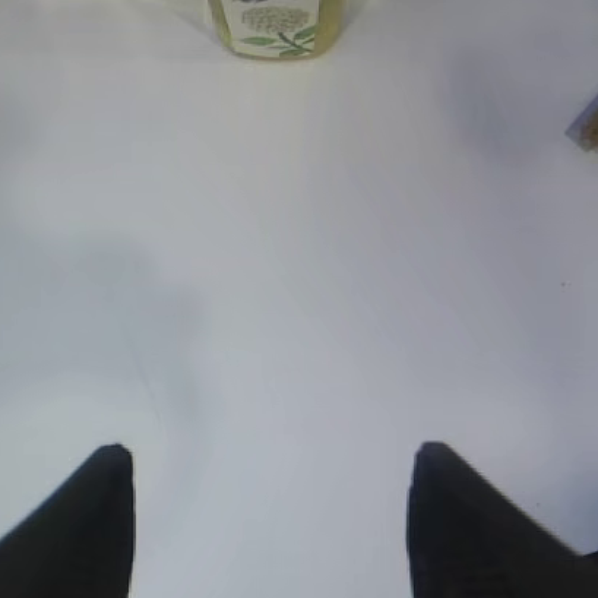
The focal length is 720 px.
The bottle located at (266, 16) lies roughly 9in from the fingertips.
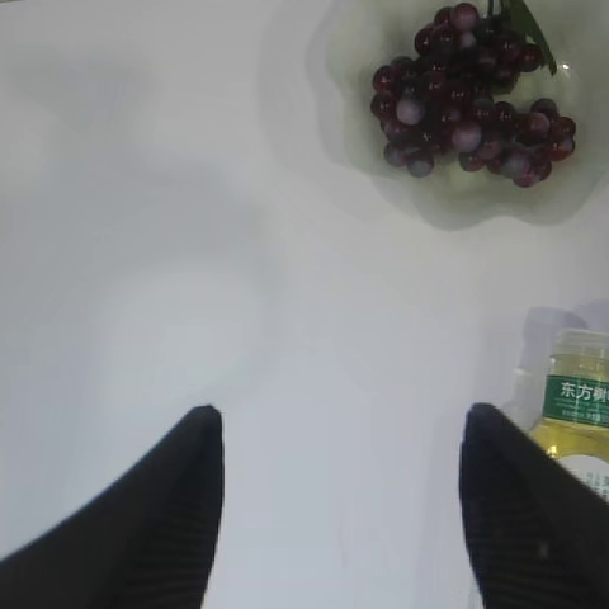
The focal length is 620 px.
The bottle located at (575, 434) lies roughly 12in from the fingertips.
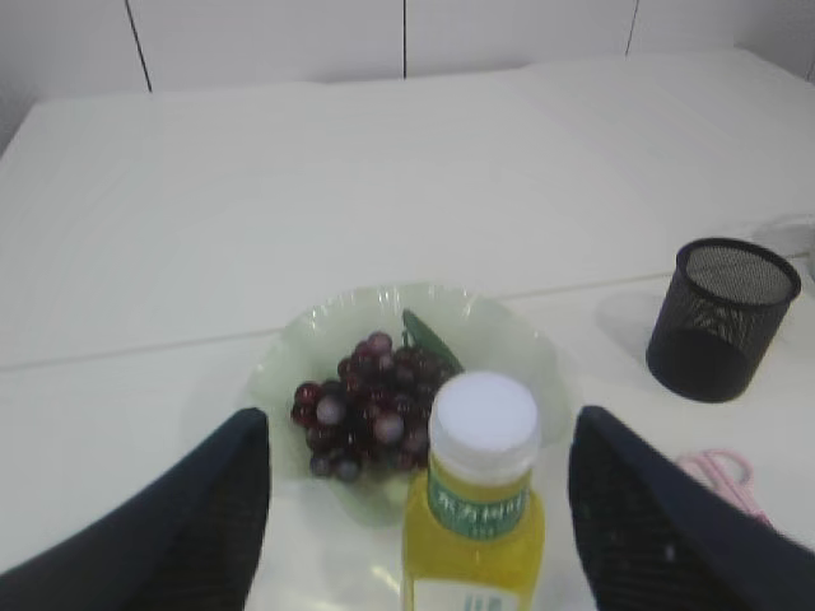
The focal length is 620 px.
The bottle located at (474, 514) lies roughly 5in from the fingertips.
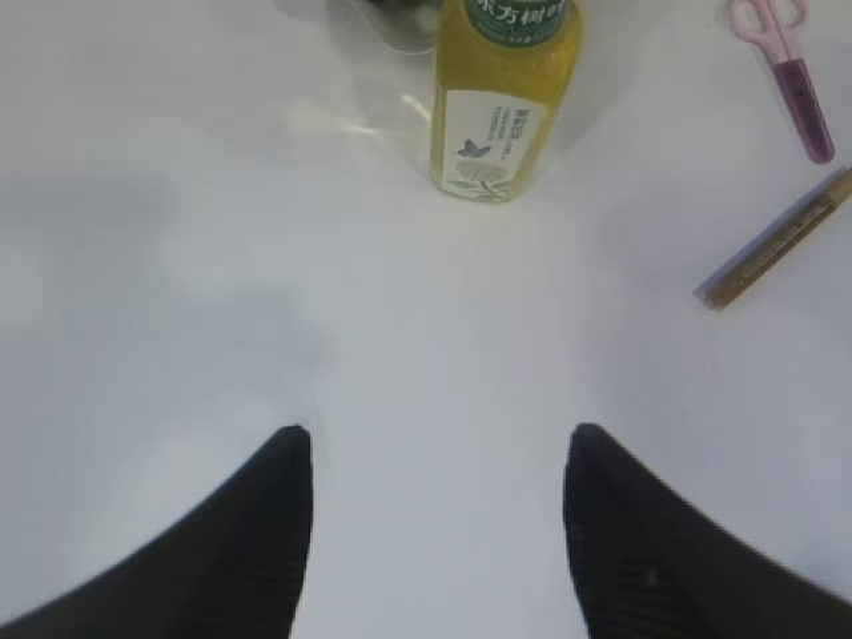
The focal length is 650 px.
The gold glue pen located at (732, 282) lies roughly 12in from the fingertips.
